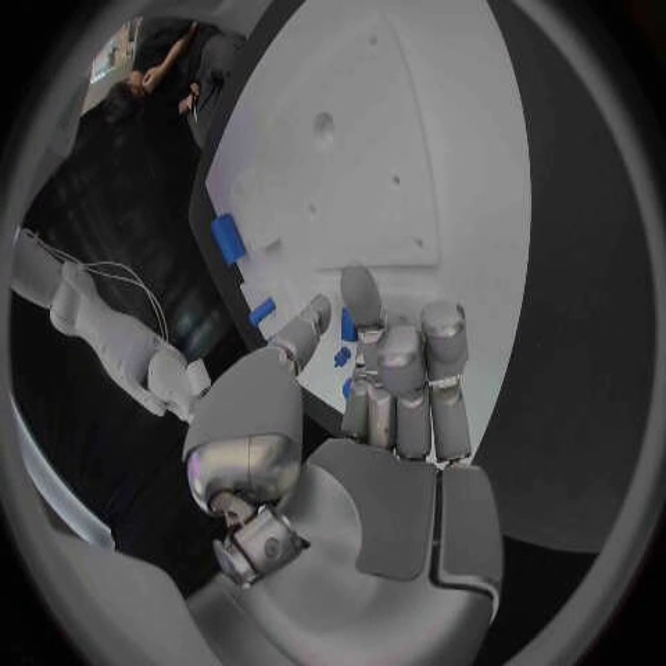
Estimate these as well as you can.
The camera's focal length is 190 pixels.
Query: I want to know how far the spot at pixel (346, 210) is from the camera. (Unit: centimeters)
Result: 11.7 centimeters
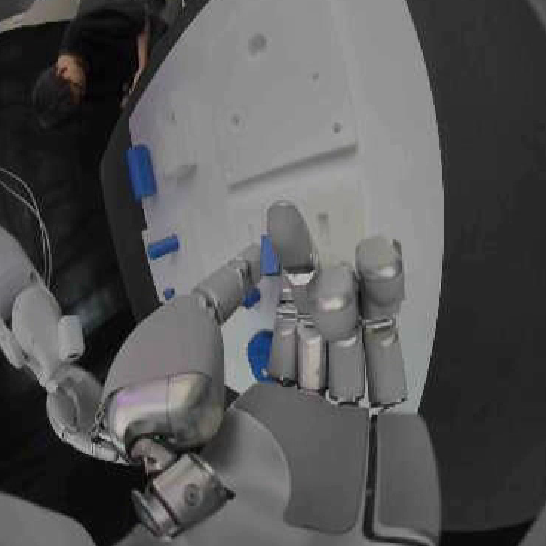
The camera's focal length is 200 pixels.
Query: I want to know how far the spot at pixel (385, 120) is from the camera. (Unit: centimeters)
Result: 9.8 centimeters
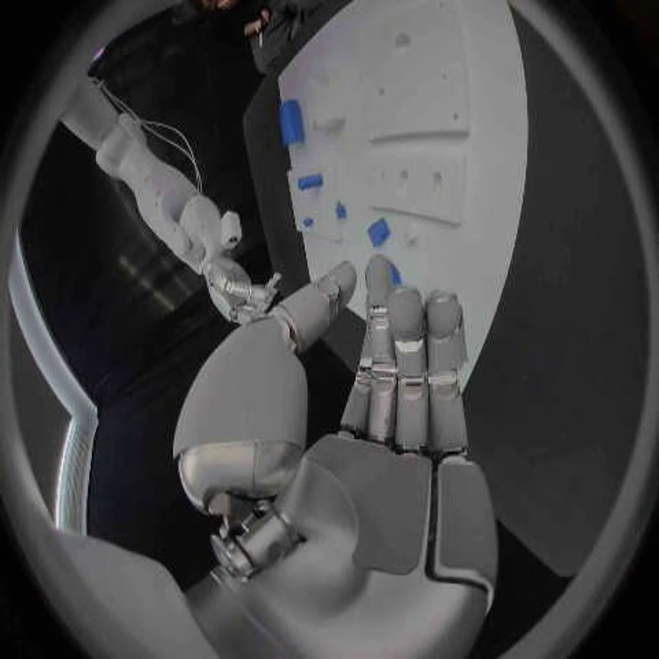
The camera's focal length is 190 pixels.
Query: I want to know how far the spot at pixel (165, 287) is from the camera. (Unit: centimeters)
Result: 89.0 centimeters
